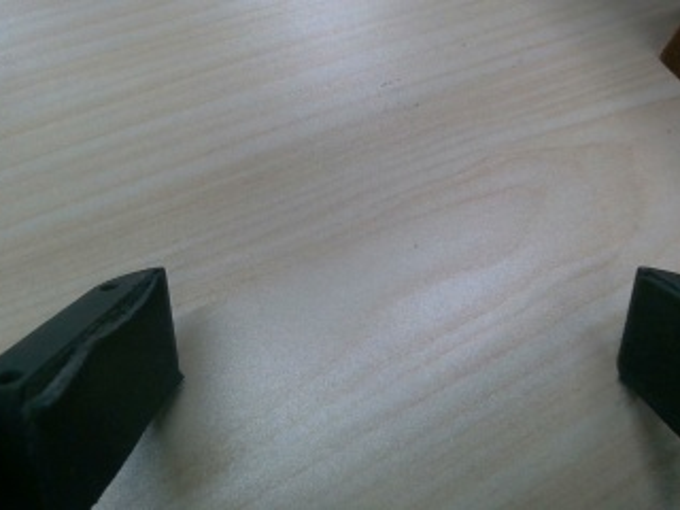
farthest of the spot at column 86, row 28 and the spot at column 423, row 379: the spot at column 86, row 28
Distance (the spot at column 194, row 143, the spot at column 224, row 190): 0.018 m
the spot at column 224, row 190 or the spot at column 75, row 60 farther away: the spot at column 75, row 60
